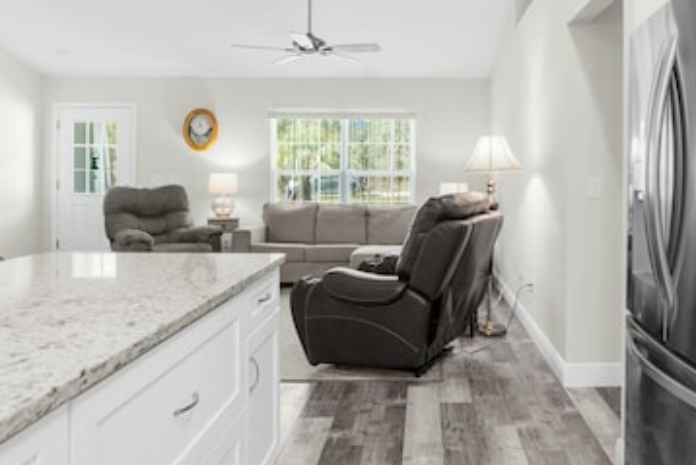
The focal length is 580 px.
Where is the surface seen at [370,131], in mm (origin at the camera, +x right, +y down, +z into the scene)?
(307, -1297, 7277)

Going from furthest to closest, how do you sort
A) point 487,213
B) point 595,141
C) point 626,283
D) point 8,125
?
point 8,125
point 487,213
point 595,141
point 626,283

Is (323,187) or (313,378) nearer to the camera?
(313,378)

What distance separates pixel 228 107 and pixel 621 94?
5.41 meters

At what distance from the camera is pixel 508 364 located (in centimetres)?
351

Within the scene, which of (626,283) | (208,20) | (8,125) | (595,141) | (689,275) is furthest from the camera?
(8,125)

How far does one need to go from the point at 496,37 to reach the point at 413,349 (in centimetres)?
402

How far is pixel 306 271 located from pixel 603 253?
11.6 feet

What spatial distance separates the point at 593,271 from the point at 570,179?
516 mm

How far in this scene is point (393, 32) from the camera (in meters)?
5.93

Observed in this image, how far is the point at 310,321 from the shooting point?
11.3ft

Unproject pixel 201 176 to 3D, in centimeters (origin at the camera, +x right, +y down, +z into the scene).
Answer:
(-179, -74, 755)

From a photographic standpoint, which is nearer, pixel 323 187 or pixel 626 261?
pixel 626 261

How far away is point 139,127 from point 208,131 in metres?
0.88

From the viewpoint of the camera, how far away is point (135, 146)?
25.1 ft

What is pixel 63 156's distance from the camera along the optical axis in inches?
307

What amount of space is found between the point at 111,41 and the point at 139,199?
1.80 meters

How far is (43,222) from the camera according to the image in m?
7.84

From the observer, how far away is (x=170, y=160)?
7584 millimetres

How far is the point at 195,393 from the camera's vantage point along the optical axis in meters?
1.49

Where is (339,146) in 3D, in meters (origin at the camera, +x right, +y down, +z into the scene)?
(-0.08, -1.10, 7.36)

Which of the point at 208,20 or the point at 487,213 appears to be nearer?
the point at 487,213

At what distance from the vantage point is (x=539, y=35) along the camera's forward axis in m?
3.82
